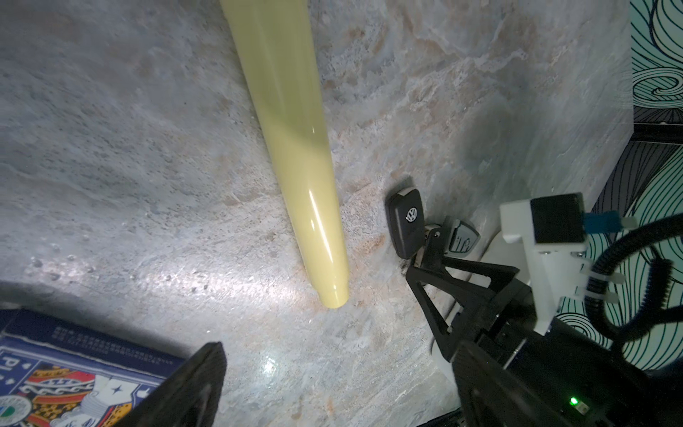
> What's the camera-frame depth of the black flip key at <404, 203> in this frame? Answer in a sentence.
The black flip key at <404, 203> is at a depth of 20.1 cm.
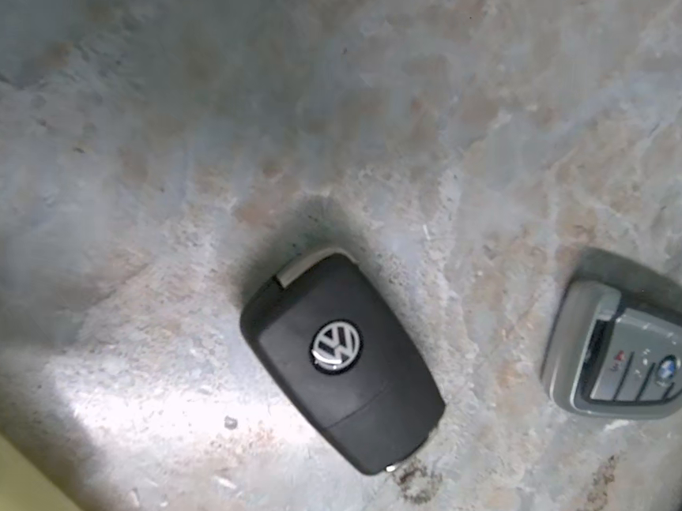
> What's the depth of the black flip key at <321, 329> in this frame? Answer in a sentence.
The black flip key at <321, 329> is at a depth of 12.6 cm.
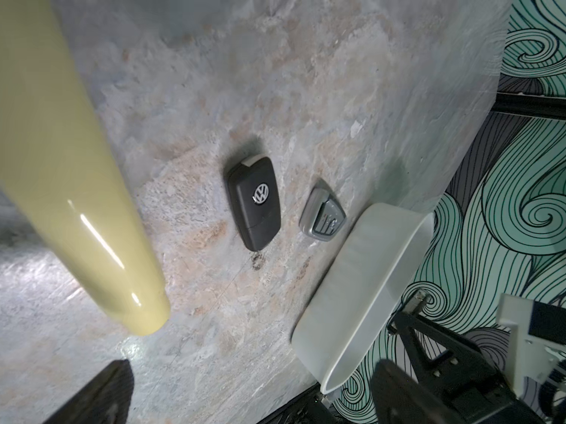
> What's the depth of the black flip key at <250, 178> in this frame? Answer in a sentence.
The black flip key at <250, 178> is at a depth of 14.7 cm.
